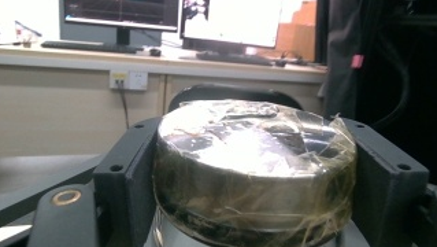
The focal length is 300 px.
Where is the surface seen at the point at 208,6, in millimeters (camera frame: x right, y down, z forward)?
(-55, -680, 1719)

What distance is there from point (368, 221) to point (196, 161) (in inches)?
1.95

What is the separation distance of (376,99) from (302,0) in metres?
1.373

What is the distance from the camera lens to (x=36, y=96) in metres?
1.337

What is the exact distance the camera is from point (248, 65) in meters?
1.664

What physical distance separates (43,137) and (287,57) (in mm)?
1509

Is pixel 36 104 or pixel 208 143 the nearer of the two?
pixel 208 143

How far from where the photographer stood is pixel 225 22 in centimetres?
176.9

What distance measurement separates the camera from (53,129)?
4.634 feet

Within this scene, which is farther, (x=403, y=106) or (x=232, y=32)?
(x=232, y=32)

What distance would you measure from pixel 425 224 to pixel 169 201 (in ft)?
0.198

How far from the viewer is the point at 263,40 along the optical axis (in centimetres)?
185.5

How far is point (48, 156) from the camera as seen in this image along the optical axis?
1533mm

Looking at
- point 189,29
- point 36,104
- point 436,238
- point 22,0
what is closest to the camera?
point 436,238

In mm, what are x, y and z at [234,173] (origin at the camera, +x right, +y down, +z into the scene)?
(4, 11, 66)

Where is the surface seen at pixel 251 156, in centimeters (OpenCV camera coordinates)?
(0.8, 0.8, 7.3)

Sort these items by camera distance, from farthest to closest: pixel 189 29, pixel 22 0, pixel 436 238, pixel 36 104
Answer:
1. pixel 22 0
2. pixel 189 29
3. pixel 36 104
4. pixel 436 238

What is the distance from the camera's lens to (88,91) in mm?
1408

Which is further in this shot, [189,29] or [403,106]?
[189,29]

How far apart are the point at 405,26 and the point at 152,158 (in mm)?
1553

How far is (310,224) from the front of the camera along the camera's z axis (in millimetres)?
69

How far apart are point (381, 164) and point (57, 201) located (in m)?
0.077

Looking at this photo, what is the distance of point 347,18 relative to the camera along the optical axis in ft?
4.466
